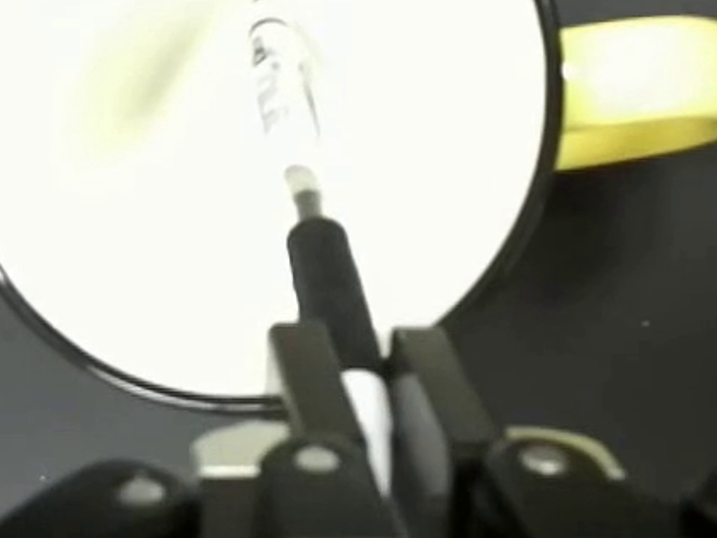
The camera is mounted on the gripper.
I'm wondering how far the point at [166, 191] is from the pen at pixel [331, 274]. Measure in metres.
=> 0.034
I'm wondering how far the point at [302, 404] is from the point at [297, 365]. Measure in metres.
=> 0.010
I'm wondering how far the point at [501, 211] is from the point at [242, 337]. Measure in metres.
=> 0.043
